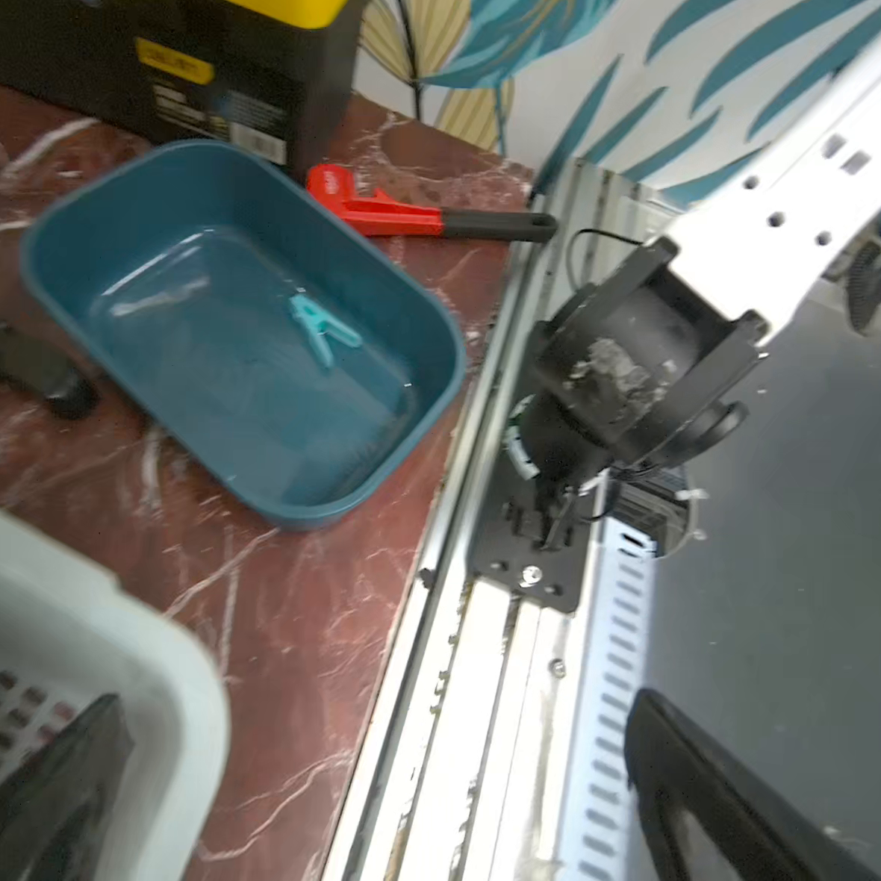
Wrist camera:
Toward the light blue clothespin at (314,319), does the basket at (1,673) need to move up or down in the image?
up
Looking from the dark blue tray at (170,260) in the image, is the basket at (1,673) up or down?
down
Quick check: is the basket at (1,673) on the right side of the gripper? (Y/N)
N
